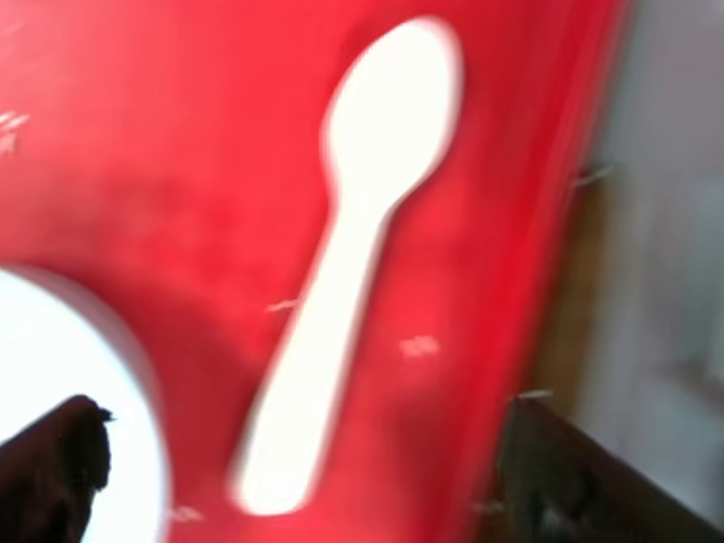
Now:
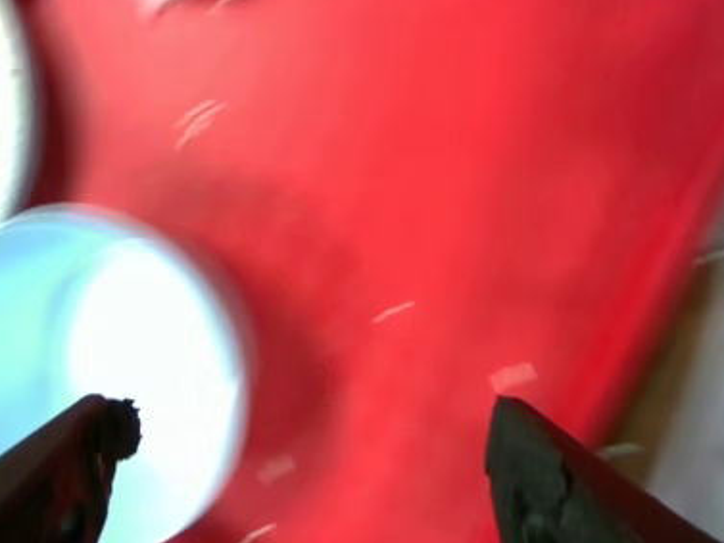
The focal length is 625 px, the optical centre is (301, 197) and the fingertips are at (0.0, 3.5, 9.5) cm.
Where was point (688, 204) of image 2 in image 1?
[563, 129]
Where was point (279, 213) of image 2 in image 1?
[135, 214]
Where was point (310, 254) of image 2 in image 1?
[181, 253]
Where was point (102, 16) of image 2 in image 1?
out of view
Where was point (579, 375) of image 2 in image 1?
[486, 331]
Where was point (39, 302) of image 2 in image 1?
out of view
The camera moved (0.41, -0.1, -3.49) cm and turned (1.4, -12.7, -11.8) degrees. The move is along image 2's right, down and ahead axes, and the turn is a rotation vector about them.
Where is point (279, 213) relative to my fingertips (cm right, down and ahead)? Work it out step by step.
In image 1: (135, 214)
Lens distortion: small
Corrected for the turn = (135, 214) rotated by (-1.4, 12.7, 11.8) degrees = (275, 209)
Disparity in x = 275 - 279 = -4 px, too small to triangulate
Estimated depth: about 23.5 cm
Right of the camera = (x - centre x) * depth / focal length = (279 - 301) * 23.5 / 625 = -0.8 cm
Down from the camera = (y - centre y) * depth / focal length = (213 - 197) * 23.5 / 625 = 0.6 cm
From the fingertips = (right, down, depth) - fingertips = (-0.8, 0.6, 23.5) - (0.0, 3.5, 9.5) = (-0.8, -2.9, 14.0) cm
Is that point where the fingertips would close? no
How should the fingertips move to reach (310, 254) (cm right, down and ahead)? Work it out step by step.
In image 1: (181, 253)
Lens distortion: small
Corrected for the turn = (181, 253) rotated by (-1.4, 12.7, 11.8) degrees = (310, 256)
Disparity in y = 256 - 254 = 2 px, too small to triangulate
Estimated depth: about 23.3 cm
Right of the camera = (x - centre x) * depth / focal length = (310 - 301) * 23.3 / 625 = 0.3 cm
Down from the camera = (y - centre y) * depth / focal length = (254 - 197) * 23.3 / 625 = 2.1 cm
From the fingertips = (right, down, depth) - fingertips = (0.3, 2.1, 23.3) - (0.0, 3.5, 9.5) = (0.3, -1.4, 13.8) cm
Is that point where the fingertips would close? no
